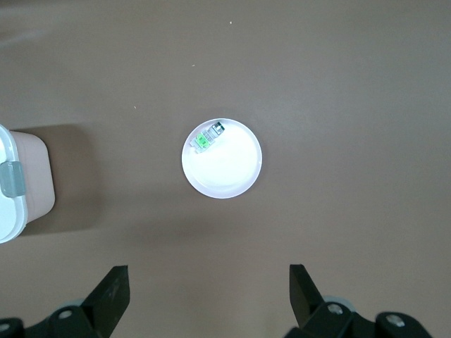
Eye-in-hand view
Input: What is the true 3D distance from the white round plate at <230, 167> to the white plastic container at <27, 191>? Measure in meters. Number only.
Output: 0.422
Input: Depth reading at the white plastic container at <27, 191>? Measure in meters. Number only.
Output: 0.538
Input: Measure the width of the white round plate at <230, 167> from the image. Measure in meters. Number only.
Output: 0.186
